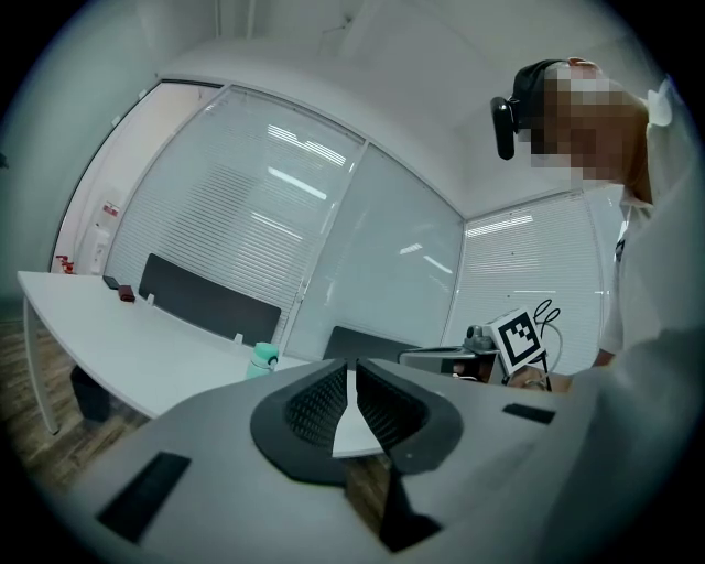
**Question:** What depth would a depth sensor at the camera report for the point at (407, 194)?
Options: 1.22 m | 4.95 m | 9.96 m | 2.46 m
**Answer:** 1.22 m

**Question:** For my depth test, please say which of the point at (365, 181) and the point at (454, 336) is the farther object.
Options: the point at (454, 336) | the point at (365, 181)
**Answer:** the point at (454, 336)

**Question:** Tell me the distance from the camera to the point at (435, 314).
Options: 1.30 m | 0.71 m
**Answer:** 1.30 m

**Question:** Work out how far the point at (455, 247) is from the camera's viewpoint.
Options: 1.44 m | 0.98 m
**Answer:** 1.44 m

